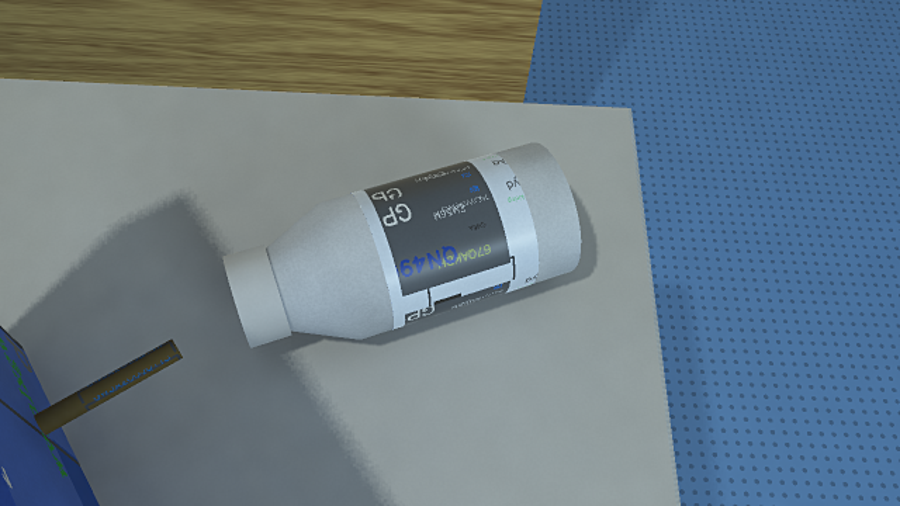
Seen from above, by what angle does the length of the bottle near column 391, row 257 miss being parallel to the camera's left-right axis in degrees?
21 deg
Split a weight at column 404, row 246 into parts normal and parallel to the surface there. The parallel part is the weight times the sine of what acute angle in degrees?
26 deg
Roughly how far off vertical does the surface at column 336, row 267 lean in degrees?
55 deg
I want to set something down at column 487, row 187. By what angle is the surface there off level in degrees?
1 deg
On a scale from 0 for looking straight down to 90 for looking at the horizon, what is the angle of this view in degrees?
31 deg
